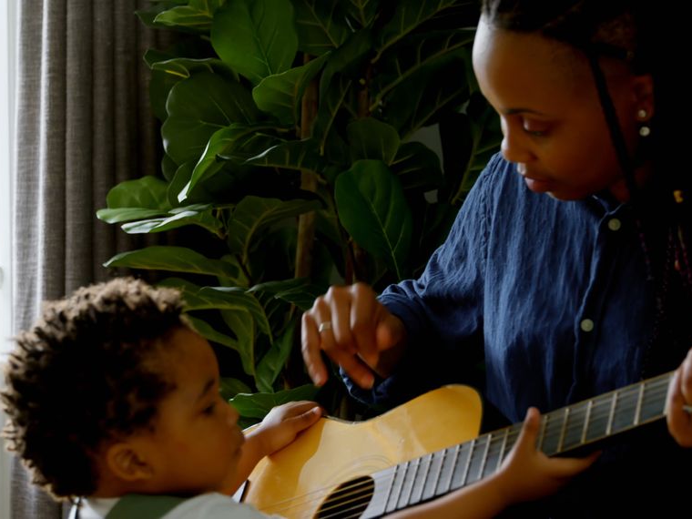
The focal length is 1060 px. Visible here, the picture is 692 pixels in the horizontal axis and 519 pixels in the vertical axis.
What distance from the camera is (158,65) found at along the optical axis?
85.9 inches

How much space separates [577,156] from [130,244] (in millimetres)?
1565

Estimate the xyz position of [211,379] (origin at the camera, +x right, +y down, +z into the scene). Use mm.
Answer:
(-147, 132, 1168)

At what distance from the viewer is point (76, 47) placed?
238 cm

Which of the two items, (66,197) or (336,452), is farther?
(66,197)

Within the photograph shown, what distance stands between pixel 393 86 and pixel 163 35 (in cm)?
61

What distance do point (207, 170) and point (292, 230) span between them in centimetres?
36

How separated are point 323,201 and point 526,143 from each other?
112 centimetres

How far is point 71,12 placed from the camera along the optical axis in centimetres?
238

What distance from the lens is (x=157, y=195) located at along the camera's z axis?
2.21 m

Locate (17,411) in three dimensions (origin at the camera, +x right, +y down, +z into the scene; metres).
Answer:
(-0.35, 0.16, 1.14)

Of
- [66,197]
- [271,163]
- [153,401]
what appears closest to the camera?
[153,401]

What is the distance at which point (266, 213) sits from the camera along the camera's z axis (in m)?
2.05

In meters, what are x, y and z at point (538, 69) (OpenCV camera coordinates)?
(0.19, -0.19, 1.04)

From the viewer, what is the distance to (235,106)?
2155mm

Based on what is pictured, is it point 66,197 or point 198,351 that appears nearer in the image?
point 198,351

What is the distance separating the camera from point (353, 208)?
76.0 inches

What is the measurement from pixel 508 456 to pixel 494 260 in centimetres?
35

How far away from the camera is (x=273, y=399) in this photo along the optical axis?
6.72ft

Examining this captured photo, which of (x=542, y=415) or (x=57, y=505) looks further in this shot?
(x=57, y=505)

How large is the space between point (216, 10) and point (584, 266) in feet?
3.81

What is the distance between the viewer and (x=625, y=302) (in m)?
1.15

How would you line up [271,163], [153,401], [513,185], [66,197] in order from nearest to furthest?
[153,401] < [513,185] < [271,163] < [66,197]
